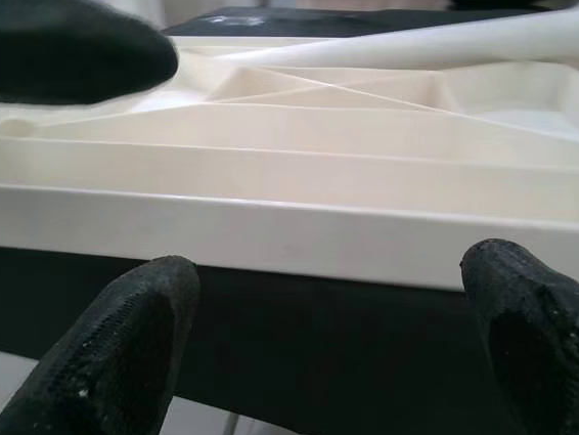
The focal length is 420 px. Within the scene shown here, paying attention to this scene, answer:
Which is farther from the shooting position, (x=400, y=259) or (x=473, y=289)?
(x=400, y=259)

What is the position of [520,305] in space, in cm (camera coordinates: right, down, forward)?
(4.1, 1.6, 7.3)

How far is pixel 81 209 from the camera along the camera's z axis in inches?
7.47

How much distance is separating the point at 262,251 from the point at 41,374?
13.2 centimetres

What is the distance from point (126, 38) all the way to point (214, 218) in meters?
0.080

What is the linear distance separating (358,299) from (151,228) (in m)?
0.100

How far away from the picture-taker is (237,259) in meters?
0.196

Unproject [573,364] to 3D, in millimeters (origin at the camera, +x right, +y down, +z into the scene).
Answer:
(42, 22, 60)

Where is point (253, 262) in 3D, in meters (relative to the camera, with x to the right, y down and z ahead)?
(-0.017, 0.021, 0.198)

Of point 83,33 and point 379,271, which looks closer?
point 83,33

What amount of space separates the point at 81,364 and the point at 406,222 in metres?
0.126

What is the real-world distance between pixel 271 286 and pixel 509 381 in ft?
0.455

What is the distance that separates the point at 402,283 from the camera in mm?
184

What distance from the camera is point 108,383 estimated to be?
0.062m

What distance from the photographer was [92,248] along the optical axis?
201 mm

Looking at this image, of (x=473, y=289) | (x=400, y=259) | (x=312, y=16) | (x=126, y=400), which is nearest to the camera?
(x=126, y=400)

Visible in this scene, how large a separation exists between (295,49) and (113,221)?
0.933 ft

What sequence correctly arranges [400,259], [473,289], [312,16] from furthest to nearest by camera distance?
[312,16], [400,259], [473,289]

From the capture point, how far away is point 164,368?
0.079 metres

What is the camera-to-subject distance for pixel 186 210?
178mm

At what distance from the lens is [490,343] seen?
83mm

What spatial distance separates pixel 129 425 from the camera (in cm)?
6.6

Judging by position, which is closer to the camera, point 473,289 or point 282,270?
point 473,289
